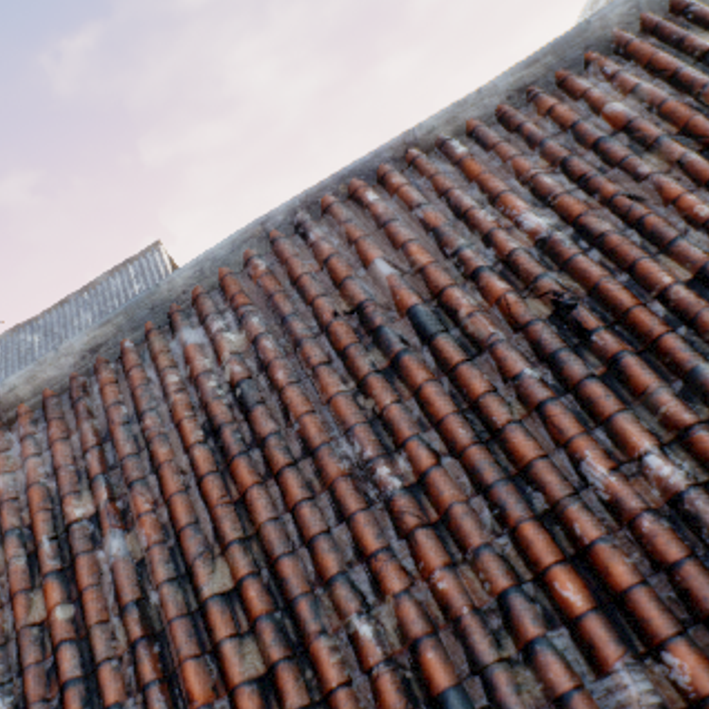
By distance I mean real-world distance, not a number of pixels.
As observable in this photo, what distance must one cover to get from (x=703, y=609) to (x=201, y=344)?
8.94ft

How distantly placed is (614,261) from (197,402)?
7.66ft

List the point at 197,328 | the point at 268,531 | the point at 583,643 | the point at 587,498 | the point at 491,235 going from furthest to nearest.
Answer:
the point at 197,328
the point at 491,235
the point at 268,531
the point at 587,498
the point at 583,643

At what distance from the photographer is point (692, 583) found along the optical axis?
303cm

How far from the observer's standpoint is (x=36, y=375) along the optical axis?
14.6ft

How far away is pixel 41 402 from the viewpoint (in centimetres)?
443

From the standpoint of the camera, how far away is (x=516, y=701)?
297cm

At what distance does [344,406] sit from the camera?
149 inches

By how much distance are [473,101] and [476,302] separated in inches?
58.3

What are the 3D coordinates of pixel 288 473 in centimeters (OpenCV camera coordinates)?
(-36, 59, 368)

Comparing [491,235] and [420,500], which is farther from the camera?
[491,235]

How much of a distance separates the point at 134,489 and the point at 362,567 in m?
1.32

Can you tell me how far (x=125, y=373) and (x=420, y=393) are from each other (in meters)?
1.85

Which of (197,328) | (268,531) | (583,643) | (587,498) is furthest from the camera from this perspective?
(197,328)

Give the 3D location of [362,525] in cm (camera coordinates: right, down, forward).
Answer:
(1, 77, 346)

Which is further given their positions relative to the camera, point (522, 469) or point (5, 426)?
point (5, 426)

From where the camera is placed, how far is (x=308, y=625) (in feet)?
10.8

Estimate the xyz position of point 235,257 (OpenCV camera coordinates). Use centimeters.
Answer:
(-78, -63, 450)

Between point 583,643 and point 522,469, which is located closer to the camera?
point 583,643

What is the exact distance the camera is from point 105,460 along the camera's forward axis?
405 centimetres

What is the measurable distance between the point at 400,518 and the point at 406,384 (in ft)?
2.28

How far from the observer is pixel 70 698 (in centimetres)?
338

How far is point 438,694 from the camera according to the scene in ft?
10.0
